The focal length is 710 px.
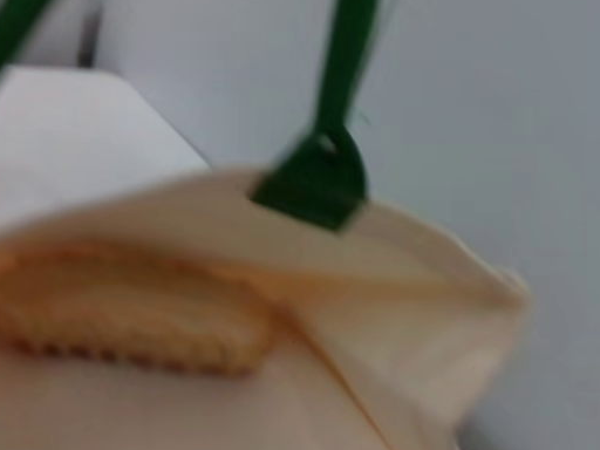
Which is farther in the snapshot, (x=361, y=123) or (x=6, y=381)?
(x=361, y=123)

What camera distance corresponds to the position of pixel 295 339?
0.393 meters

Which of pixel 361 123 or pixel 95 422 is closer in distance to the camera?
pixel 95 422

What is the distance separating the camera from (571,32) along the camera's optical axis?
358 mm

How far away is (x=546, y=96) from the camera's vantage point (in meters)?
0.371

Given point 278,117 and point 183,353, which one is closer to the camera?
point 183,353

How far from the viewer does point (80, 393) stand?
1.055 ft

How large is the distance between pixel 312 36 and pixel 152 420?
0.960ft

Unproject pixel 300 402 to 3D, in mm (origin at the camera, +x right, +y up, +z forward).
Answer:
(0, -89, 355)

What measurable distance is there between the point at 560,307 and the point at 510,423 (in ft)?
0.247

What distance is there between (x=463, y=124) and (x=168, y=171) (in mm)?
250

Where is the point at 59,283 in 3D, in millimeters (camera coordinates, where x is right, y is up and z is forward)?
(-117, -28, 346)

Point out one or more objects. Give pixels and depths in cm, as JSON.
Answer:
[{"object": "bread", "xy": [129, 321], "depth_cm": 34.1}]

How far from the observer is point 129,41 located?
0.691 m

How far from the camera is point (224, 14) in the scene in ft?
1.880

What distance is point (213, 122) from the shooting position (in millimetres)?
599

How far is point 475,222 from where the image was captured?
411mm

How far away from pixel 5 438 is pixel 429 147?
0.277 metres
